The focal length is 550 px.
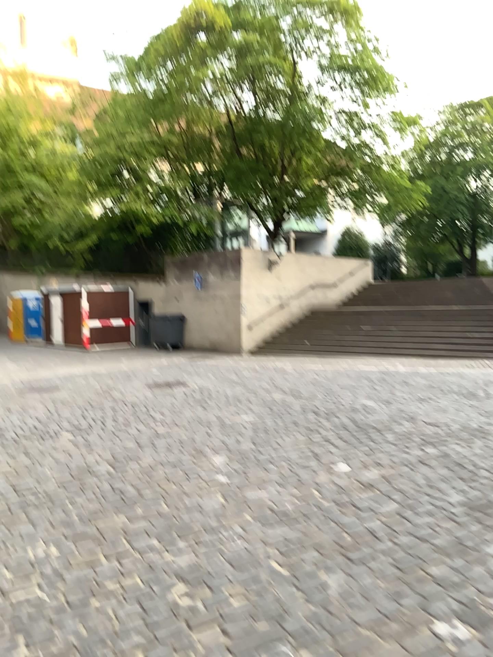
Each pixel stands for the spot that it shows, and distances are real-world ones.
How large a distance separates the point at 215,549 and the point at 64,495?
1573mm

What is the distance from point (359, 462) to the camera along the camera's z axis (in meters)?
4.71

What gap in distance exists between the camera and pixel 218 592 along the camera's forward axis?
2689mm

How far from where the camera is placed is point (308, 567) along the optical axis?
9.57ft

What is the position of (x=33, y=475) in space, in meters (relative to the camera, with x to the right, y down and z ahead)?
(-1.83, 1.27, 4.68)

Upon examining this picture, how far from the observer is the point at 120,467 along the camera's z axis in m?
4.78

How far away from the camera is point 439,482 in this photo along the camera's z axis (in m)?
4.10

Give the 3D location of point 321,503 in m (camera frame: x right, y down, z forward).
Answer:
(0.51, 1.22, 3.80)

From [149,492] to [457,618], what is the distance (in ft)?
7.84

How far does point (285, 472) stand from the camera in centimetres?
449

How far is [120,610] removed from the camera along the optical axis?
2.57m

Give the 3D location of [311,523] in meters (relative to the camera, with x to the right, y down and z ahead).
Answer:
(0.40, 1.25, 3.47)

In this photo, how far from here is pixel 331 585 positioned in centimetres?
274

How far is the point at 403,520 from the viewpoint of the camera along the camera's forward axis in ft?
11.3
